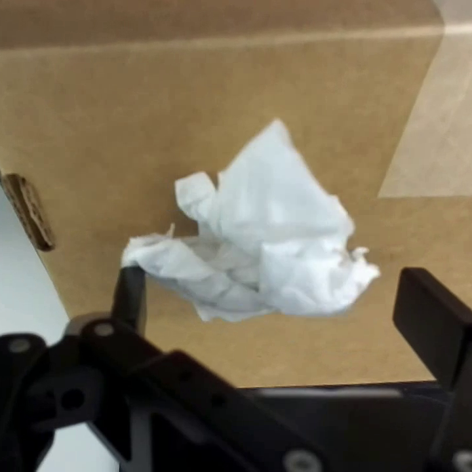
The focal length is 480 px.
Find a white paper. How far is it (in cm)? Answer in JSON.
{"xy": [286, 243], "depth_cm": 14.1}
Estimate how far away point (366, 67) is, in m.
0.122
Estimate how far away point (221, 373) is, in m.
0.261
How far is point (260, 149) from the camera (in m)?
0.140
